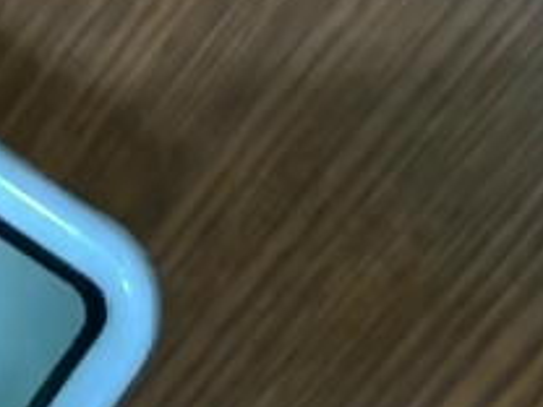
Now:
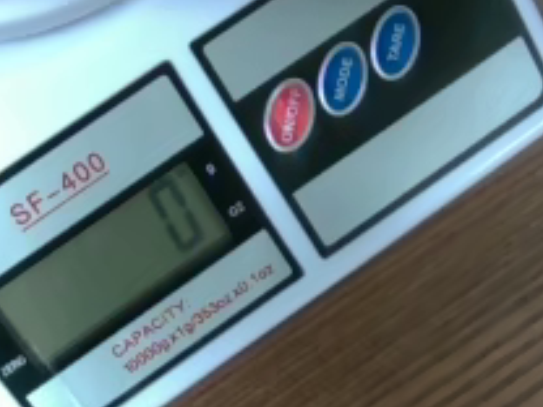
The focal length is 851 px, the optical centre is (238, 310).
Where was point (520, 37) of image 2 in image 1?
out of view
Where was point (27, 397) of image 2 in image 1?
out of view
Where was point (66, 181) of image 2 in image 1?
out of view
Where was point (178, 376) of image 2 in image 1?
out of view
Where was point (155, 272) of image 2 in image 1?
out of view
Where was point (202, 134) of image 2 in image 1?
out of view
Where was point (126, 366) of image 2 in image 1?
out of view
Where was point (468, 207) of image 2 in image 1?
out of view
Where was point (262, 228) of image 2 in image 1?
out of view
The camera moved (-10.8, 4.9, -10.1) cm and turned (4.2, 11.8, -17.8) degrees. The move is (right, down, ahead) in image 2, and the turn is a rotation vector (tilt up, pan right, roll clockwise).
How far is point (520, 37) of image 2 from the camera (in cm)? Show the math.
Same point in image 1: out of view, so can't triangulate
Depth ≈ 19.1 cm
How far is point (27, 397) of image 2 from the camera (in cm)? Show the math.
Same point in image 1: out of view, so can't triangulate
Depth ≈ 18.4 cm
